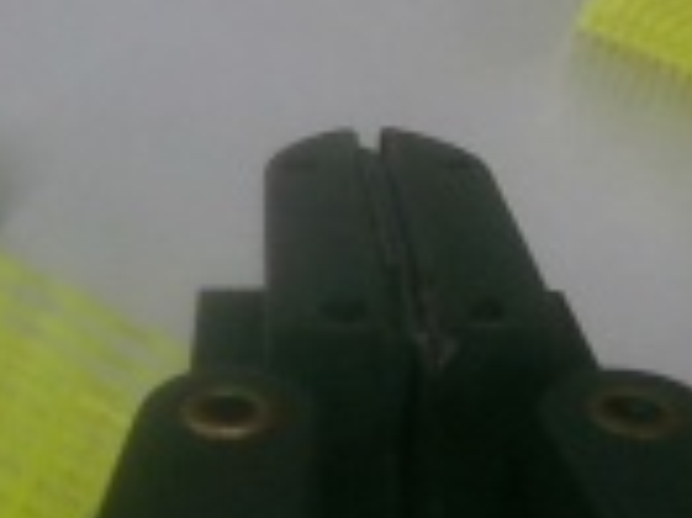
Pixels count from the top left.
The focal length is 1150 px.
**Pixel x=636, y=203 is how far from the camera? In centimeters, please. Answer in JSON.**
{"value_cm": 22.3}

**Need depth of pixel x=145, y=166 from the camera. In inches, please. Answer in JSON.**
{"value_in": 7.8}

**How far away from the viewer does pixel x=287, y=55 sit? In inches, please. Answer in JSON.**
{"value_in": 8.6}

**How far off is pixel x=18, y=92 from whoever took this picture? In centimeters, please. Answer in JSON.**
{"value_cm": 19.8}

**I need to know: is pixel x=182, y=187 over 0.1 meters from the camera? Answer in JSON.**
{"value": true}

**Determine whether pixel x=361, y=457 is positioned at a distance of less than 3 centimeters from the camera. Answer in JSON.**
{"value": false}

